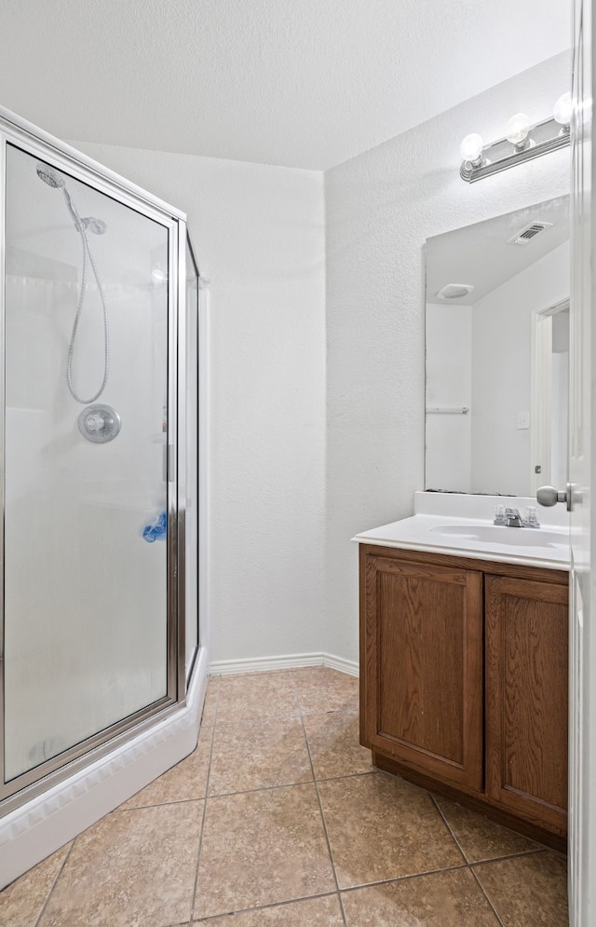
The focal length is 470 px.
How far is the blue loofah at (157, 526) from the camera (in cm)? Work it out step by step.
Edges: (161, 512), (161, 541)
Actual size ≈ 10.6 cm
Size in pixels = 541 − 512 = 29 px
Depth = focal length × actual size ÷ size in pixels = 470 × 10.6 ÷ 29 = 171.8 cm
